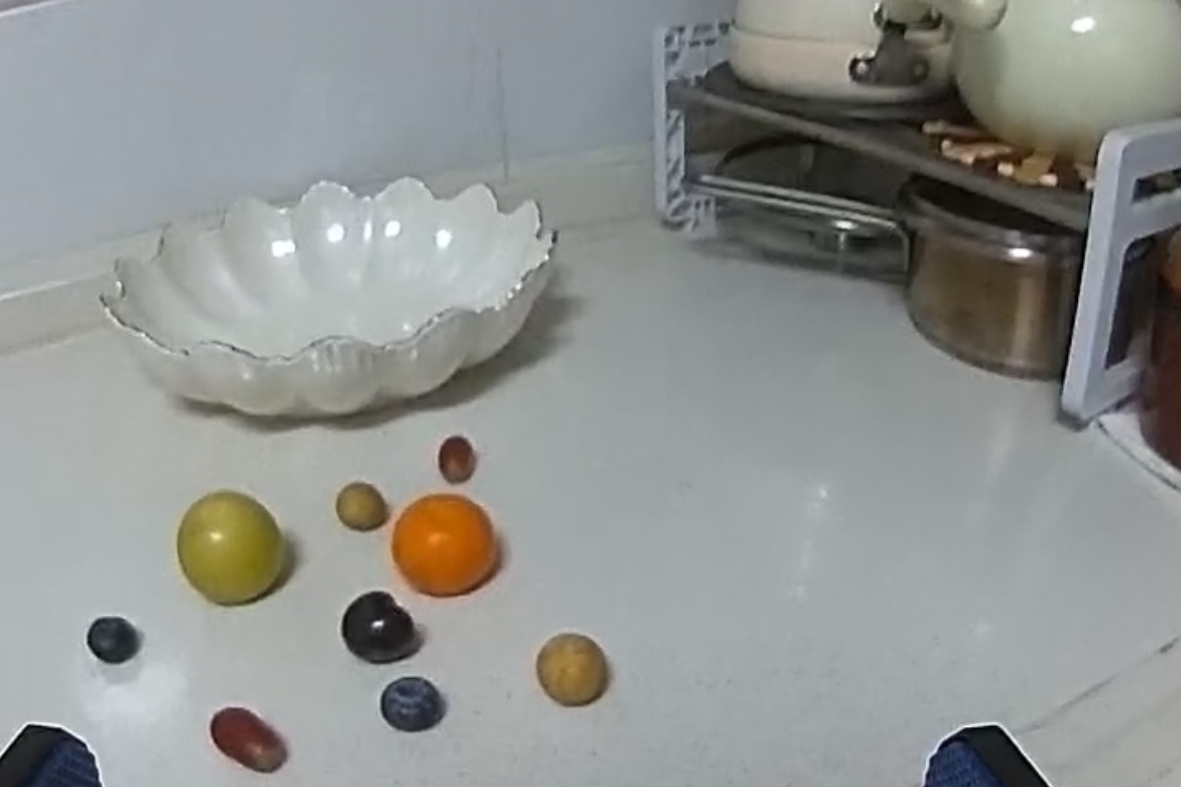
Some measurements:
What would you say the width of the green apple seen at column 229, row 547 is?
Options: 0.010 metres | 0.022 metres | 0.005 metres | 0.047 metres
0.047 metres
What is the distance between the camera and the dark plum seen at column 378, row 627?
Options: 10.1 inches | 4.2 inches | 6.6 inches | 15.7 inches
15.7 inches
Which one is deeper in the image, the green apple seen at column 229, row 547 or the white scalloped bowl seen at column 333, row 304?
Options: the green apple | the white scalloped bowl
the white scalloped bowl
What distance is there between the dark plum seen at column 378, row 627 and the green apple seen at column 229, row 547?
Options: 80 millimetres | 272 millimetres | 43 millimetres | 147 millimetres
80 millimetres
